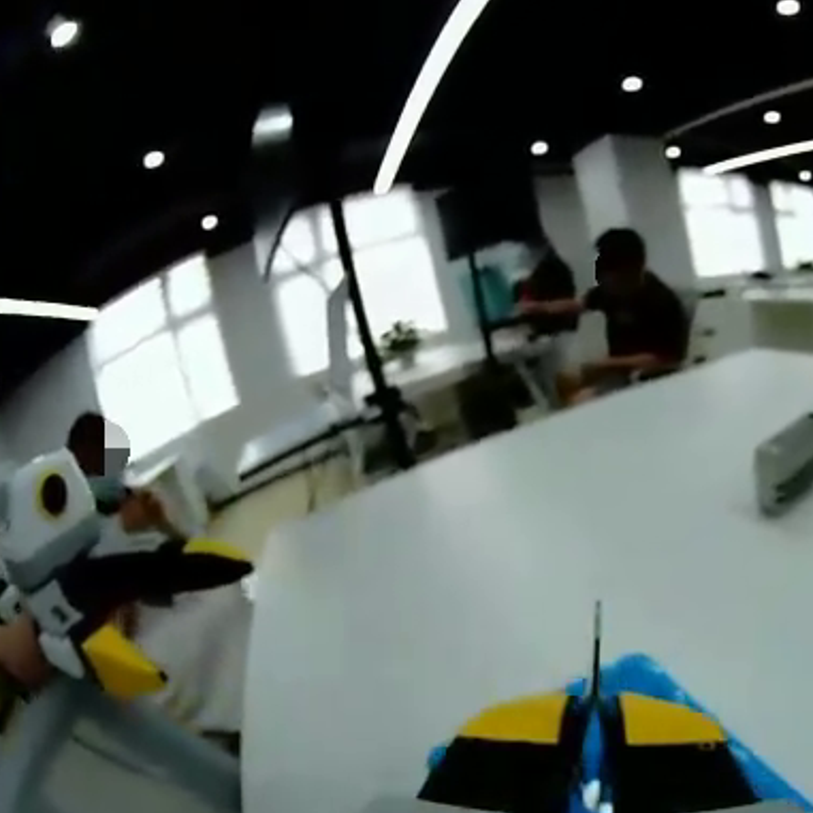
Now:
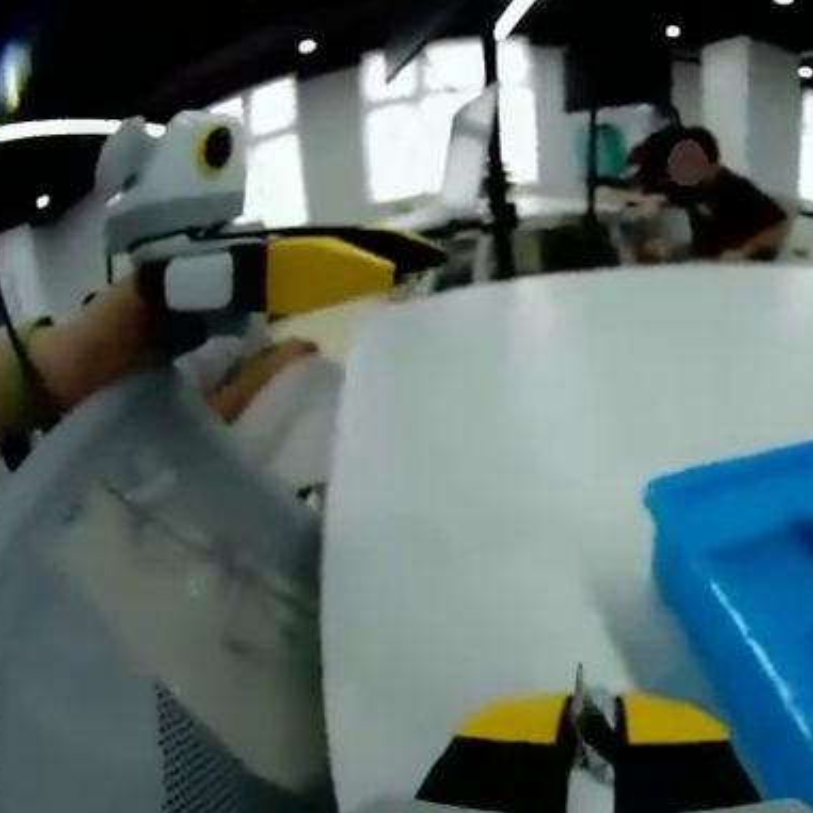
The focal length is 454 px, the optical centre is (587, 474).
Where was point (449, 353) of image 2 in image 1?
[336, 577]
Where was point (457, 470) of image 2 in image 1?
[335, 713]
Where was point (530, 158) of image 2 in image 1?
[434, 308]
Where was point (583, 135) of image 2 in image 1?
[467, 282]
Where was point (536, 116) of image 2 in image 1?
[432, 263]
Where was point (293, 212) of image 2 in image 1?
[224, 399]
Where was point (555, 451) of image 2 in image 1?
[412, 684]
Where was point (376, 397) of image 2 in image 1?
[276, 636]
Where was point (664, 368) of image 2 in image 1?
[521, 561]
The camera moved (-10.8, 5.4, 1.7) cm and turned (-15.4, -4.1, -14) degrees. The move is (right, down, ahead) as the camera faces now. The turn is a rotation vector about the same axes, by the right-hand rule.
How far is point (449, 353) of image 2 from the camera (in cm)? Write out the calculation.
Match in image 1: (336, 577)
Lens distortion: too large to triangulate
Estimated depth ≈ 45.3 cm
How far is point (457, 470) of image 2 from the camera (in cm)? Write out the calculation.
Match in image 1: (335, 713)
Lens distortion: too large to triangulate
Estimated depth ≈ 29.1 cm
